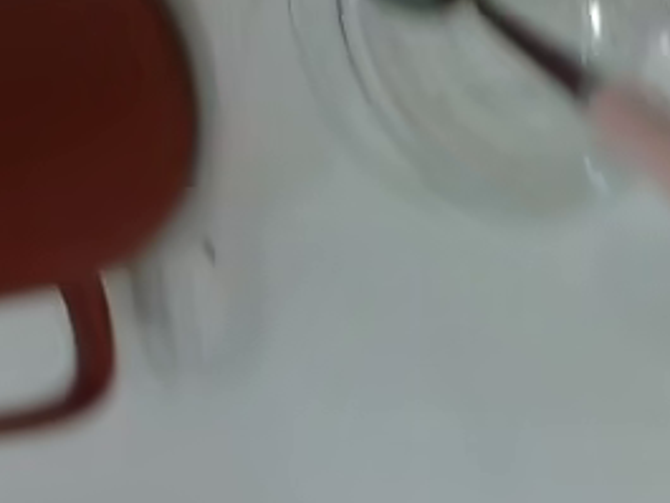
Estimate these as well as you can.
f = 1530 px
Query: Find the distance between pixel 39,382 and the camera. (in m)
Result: 0.462 m, roughly.
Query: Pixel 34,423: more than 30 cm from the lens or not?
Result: yep
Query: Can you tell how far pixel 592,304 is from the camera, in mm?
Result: Looks like 292 mm.
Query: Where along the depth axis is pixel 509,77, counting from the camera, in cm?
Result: Maybe 29.0 cm.
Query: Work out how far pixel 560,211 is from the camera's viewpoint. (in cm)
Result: The depth is 29.1 cm.
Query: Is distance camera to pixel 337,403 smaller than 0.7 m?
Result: yep
